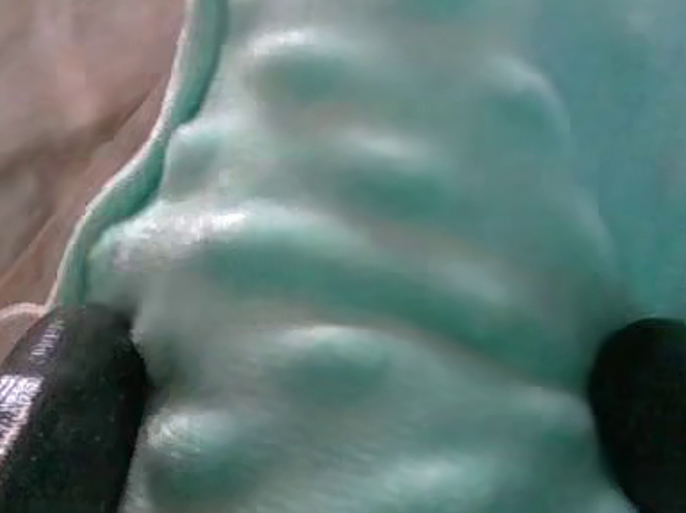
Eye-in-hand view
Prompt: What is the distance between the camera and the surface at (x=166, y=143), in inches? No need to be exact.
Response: 4 in

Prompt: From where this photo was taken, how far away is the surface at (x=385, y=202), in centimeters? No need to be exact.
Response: 9 cm

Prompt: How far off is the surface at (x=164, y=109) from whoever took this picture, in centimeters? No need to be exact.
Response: 10 cm

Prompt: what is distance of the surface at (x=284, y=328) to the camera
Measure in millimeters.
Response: 79 mm

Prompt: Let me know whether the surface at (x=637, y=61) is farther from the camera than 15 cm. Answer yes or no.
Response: no

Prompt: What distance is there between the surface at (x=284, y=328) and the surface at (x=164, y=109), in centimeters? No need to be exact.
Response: 4 cm

